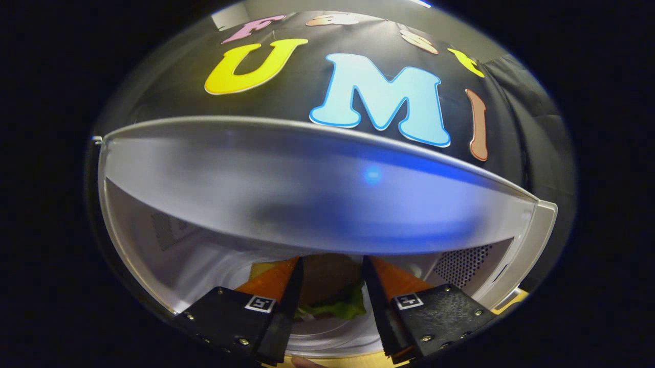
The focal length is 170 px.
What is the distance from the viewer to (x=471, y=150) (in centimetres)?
34.9

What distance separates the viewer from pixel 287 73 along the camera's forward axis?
1.015 ft

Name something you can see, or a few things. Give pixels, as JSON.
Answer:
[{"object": "open microwave", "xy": [317, 189]}, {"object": "glass turntable", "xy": [327, 342]}, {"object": "lettuce-edged burger", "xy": [330, 299]}]

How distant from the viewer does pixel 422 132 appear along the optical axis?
335 millimetres

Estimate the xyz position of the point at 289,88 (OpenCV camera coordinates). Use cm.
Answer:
(-10.0, -27.7, 31.7)

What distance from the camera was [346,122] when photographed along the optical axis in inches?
13.12

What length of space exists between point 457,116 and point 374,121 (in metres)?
0.274

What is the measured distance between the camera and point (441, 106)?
1.067 feet

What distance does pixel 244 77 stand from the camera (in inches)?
11.75

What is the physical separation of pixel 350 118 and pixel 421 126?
173 millimetres

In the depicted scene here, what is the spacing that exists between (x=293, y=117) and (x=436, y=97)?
15.14 inches

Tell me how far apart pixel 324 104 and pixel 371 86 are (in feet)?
0.430

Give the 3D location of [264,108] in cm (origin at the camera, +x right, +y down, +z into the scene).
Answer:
(-15.6, -22.0, 32.2)

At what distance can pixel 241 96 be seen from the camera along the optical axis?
31.0 centimetres

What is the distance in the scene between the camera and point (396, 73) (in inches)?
12.41
